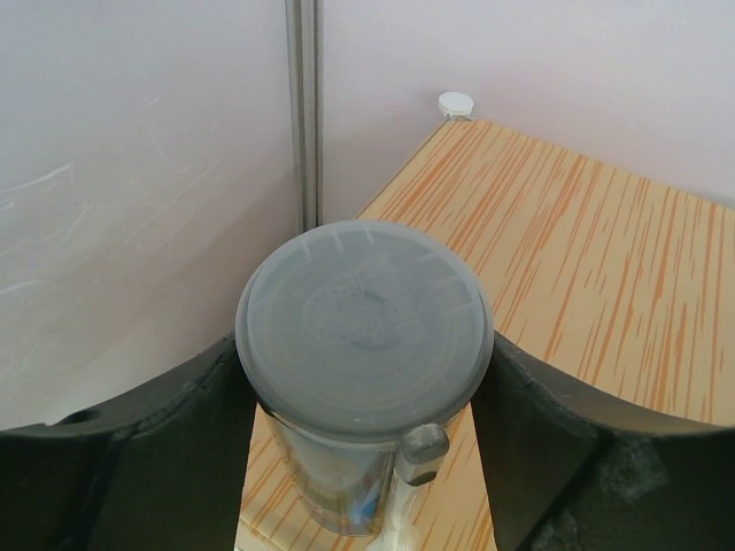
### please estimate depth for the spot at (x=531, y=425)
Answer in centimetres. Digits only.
8.6

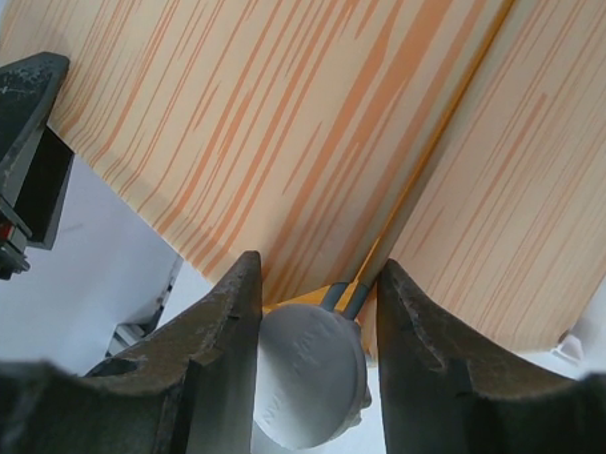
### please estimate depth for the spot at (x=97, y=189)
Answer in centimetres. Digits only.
61.6

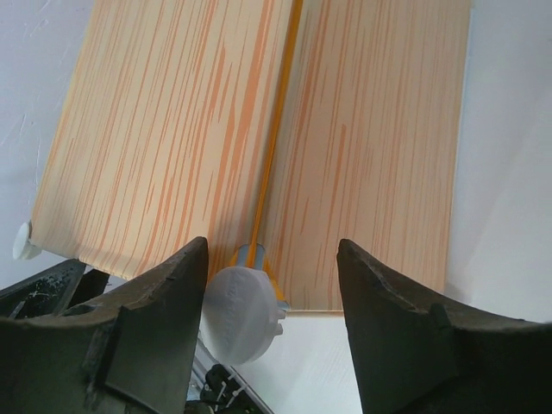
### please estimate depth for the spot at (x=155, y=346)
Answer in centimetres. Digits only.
7.6

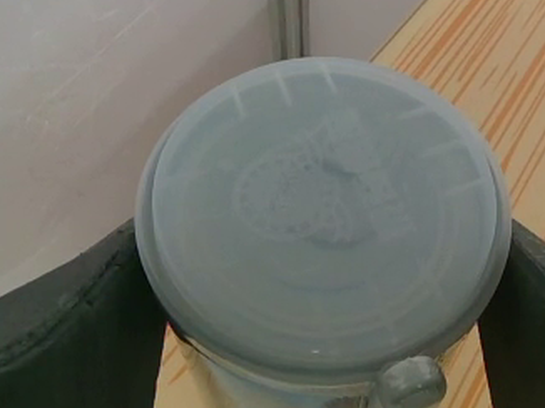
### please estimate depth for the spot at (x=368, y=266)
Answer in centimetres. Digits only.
10.5

